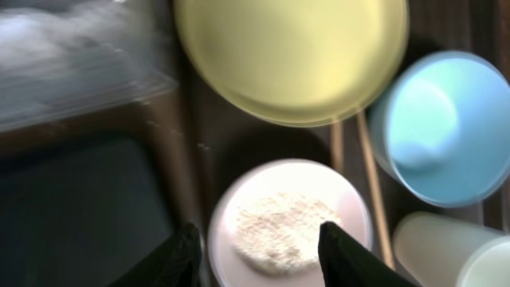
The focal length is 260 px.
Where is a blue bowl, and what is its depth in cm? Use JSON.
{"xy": [440, 119], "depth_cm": 24.9}
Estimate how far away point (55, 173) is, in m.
0.21
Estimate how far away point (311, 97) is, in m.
0.23
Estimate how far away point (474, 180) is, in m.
0.22
